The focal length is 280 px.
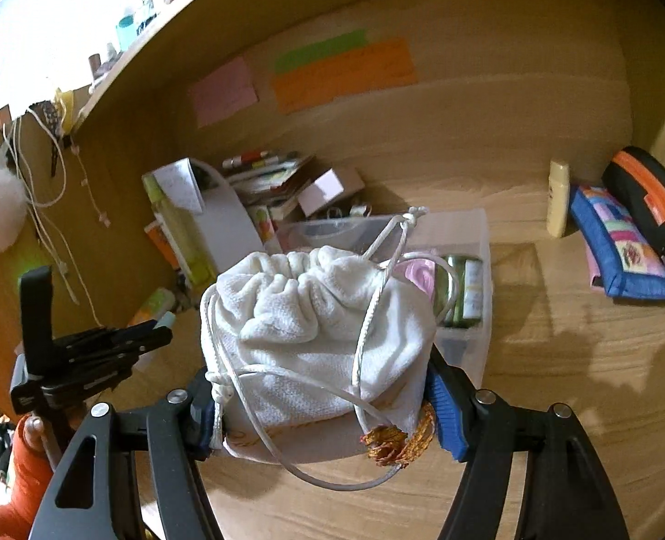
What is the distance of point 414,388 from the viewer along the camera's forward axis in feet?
0.28

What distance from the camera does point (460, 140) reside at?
318mm

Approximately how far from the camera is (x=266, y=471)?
0.603 ft

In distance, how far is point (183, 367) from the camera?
311mm

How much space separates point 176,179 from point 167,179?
34 millimetres

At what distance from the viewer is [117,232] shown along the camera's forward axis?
378 millimetres

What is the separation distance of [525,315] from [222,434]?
27.2cm

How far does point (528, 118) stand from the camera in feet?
0.84

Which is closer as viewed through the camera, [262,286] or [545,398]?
[262,286]

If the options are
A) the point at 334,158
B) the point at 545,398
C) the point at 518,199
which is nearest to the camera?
the point at 545,398

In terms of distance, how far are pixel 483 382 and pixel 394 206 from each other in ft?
0.95

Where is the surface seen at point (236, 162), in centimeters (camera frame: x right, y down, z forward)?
(-15.4, -17.4, 41.8)

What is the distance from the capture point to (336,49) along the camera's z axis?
11.56 inches

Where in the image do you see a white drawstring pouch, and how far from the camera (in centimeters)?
(315,331), 8.5 centimeters

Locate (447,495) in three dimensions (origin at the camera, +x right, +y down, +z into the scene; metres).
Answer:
(0.077, 0.150, 0.134)

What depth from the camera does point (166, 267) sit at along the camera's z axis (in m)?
0.47

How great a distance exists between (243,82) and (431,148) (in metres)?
0.30

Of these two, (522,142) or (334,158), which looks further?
(334,158)
